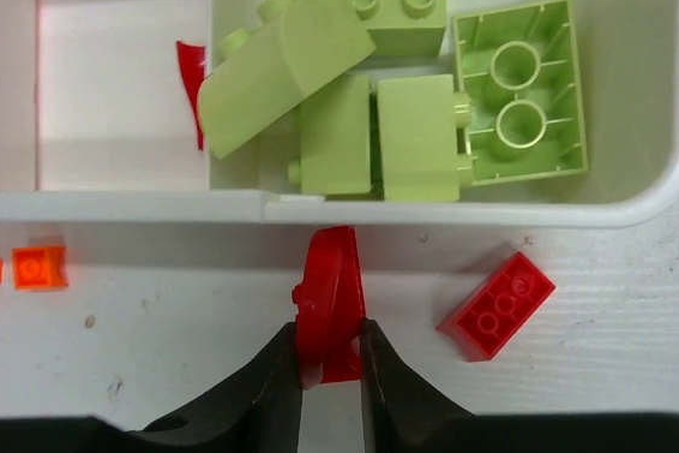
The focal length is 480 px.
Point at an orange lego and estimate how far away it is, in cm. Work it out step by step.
Pixel: (38, 266)
Edge pixels: (37, 246), (41, 288)
Apparent size = sqrt((41 - 37)^2 + (288 - 246)^2) = 42 px
True size ≈ 1.6 cm
Depth = focal length * true size / apparent size = 480 * 1.6 / 42 = 18.3 cm
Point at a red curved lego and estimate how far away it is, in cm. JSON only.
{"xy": [191, 55], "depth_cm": 15.0}
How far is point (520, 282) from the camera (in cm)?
14.4
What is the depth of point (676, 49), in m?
0.089
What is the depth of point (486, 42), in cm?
13.2
